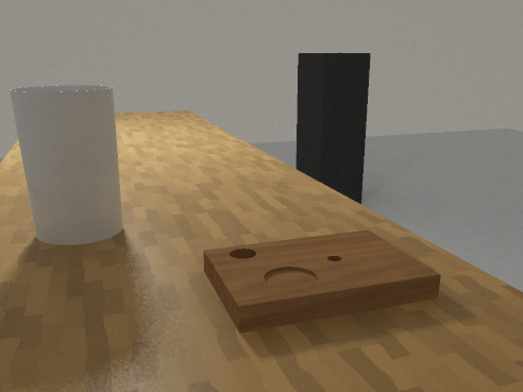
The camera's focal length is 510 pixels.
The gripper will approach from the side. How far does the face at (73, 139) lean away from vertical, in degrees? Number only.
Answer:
1
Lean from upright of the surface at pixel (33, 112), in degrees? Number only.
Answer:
1
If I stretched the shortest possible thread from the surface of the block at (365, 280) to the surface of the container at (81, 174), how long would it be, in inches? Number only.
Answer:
6
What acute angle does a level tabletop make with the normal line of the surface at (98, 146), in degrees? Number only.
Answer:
1
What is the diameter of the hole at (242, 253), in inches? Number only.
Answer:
1
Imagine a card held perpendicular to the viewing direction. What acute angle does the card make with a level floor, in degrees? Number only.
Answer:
75
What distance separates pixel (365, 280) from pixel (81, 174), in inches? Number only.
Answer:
12
